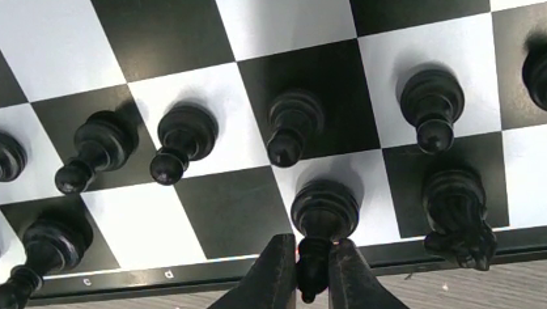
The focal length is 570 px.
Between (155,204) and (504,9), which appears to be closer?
(504,9)

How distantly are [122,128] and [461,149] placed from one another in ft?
0.307

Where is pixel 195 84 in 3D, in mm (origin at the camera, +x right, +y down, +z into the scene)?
(-20, -18, 152)

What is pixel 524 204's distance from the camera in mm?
152

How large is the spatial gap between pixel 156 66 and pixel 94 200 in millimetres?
54

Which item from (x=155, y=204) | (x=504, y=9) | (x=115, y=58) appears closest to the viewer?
(x=504, y=9)

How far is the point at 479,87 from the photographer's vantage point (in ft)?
0.449

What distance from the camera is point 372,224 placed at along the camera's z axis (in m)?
0.165

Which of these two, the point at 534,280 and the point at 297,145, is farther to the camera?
the point at 534,280

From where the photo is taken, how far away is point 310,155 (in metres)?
0.157

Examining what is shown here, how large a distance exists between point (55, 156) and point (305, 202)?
3.03 inches

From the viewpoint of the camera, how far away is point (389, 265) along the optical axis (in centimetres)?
17.2

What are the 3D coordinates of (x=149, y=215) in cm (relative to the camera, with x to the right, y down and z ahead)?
(-3.8, 1.9, 18.0)

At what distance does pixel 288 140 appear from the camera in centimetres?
13.4

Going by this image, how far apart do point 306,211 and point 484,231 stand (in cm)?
4.8

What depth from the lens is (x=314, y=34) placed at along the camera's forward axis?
13.9 cm

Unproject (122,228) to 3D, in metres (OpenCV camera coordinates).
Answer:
(-0.048, 0.024, 0.185)

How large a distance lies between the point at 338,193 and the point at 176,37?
5.9 centimetres

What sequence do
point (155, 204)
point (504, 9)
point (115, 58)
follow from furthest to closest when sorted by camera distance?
point (155, 204), point (115, 58), point (504, 9)

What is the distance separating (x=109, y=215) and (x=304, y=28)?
0.293 ft

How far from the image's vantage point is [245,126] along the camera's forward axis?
0.156m

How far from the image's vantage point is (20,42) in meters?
0.157

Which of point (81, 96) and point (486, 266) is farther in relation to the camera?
point (81, 96)
